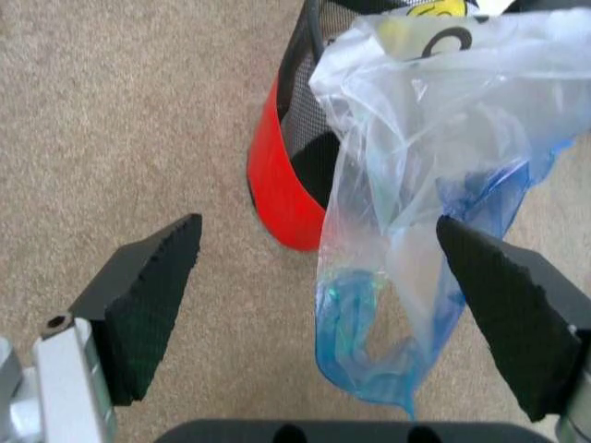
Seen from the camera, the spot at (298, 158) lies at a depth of 31.1 centimetres.
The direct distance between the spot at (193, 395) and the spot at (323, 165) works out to 26.6 centimetres.
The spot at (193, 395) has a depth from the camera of 37.1 centimetres.
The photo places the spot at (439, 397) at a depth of 52.3 centimetres.
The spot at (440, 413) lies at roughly 51.7 centimetres from the camera.
